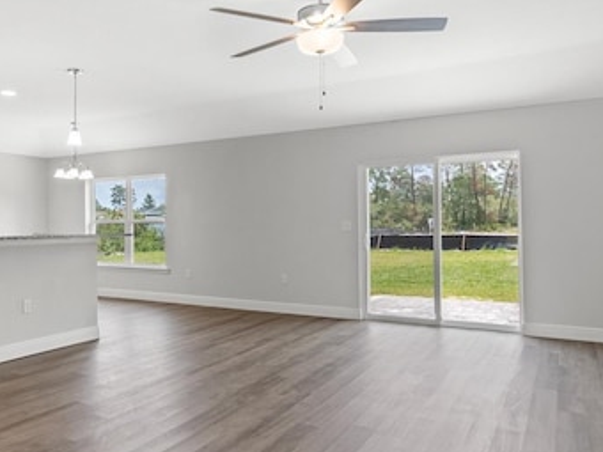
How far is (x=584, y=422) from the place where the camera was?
10.6ft

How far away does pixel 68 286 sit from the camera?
4.73 metres

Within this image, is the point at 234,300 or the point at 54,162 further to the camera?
the point at 54,162

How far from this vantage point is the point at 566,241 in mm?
5693

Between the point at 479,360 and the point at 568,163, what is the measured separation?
2.42m

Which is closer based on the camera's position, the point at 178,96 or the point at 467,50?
the point at 467,50

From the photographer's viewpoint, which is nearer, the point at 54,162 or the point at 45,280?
the point at 45,280

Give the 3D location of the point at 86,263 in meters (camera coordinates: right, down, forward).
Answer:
(-2.18, 0.37, 4.91)

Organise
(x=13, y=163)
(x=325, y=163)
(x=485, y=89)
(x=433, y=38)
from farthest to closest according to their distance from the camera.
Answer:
(x=13, y=163), (x=325, y=163), (x=485, y=89), (x=433, y=38)

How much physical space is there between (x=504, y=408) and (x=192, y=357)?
2.49m

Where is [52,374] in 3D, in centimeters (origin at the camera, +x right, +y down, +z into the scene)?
(-196, 117, 376)

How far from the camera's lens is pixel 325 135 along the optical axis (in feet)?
22.3

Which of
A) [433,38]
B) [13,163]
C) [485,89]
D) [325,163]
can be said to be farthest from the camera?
[13,163]

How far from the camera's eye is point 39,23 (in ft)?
11.7

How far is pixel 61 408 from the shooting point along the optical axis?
307 centimetres

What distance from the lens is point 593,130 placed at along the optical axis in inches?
221

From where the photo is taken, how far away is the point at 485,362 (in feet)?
15.0

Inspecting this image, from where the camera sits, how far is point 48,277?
4529 mm

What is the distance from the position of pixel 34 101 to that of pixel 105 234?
3179 millimetres

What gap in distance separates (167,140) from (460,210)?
4.30 m

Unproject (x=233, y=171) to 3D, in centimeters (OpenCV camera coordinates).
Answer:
(-102, -80, 734)

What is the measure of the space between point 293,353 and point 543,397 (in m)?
2.01

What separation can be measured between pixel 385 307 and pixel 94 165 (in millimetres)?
5393
